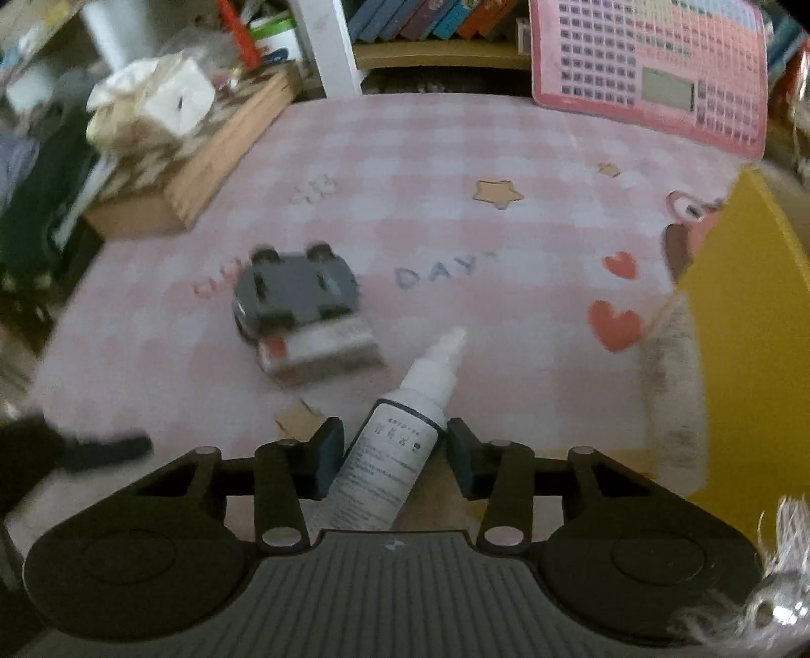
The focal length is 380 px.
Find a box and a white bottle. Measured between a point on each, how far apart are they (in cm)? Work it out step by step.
Box: pixel (156, 193), depth ~ 24.9 cm
White bottle: pixel (395, 442), depth ~ 12.5 cm
Gap across the image ~ 24.6 cm
Depth gap = 24.9 - 12.5 = 12.4 cm
Straight-line distance = sqrt(gap across the image**2 + depth gap**2) = sqrt(24.6**2 + 12.4**2) = 27.5 cm
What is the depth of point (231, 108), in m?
0.314
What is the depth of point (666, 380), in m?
0.143
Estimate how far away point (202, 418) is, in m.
0.192
